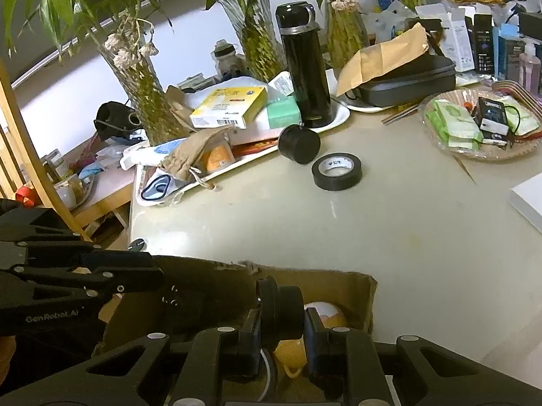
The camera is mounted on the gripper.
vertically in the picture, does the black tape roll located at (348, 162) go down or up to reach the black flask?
up

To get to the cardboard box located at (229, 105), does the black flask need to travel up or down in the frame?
down

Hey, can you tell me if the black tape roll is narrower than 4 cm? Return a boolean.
false

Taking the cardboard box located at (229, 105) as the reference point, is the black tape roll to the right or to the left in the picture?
right

